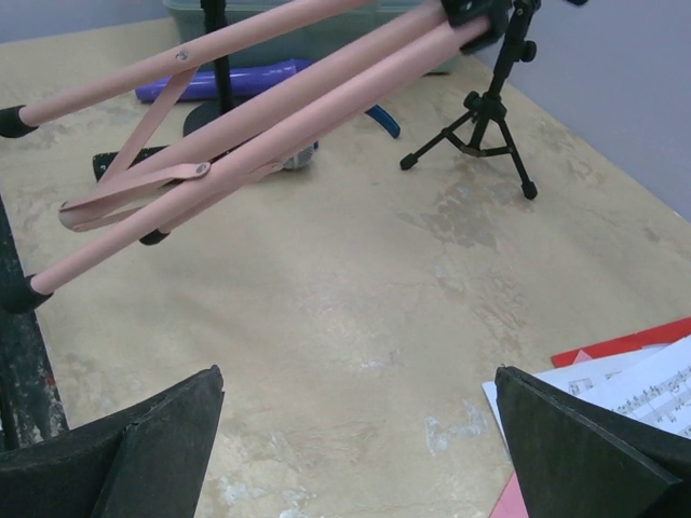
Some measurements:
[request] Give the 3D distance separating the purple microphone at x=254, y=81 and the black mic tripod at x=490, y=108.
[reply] 307 millimeters.
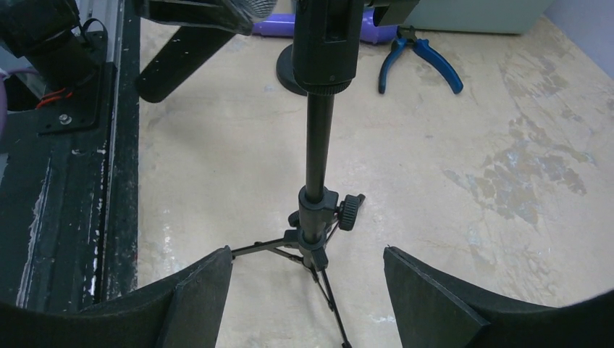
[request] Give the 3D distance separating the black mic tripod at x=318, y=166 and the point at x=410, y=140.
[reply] 289 millimeters.
